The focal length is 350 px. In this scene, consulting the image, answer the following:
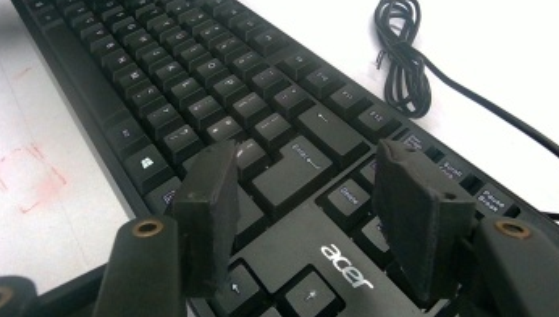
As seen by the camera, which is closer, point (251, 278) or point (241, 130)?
point (251, 278)

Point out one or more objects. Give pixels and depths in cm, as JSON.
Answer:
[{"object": "acer logo", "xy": [346, 266], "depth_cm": 13.1}, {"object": "Enter key", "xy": [301, 165], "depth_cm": 15.3}]

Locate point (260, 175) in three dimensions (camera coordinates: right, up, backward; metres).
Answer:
(-0.008, -0.007, -0.151)

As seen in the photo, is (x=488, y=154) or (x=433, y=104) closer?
(x=488, y=154)

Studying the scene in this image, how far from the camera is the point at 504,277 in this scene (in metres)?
0.06

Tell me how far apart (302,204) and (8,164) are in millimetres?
163

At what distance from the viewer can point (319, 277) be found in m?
0.13

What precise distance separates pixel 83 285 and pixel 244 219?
3.15 inches

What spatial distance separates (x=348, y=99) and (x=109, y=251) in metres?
0.13

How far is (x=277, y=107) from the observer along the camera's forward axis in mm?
178

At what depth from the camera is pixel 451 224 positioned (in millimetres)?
72

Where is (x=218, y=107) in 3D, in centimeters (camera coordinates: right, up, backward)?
(-3.1, 2.6, -17.7)

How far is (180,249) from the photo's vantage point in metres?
0.07

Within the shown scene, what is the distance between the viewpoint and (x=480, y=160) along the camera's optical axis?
178 millimetres

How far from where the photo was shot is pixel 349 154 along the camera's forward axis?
0.16 m

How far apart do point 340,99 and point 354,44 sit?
8.4cm

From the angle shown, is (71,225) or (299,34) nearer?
(71,225)

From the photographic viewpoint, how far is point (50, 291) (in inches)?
2.43
